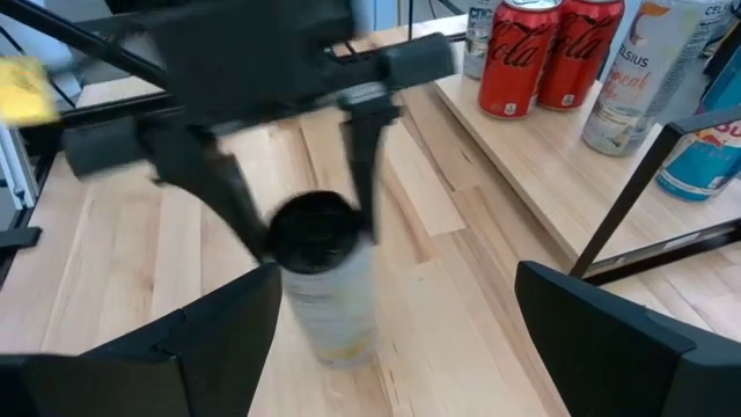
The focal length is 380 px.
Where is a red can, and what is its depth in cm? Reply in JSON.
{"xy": [526, 17], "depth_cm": 35.0}
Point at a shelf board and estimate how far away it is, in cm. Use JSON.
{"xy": [567, 180], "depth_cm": 36.9}
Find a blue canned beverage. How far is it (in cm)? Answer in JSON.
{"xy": [701, 167], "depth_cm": 31.6}
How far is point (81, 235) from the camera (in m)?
0.415
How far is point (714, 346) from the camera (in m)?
0.059
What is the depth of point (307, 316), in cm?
22.4
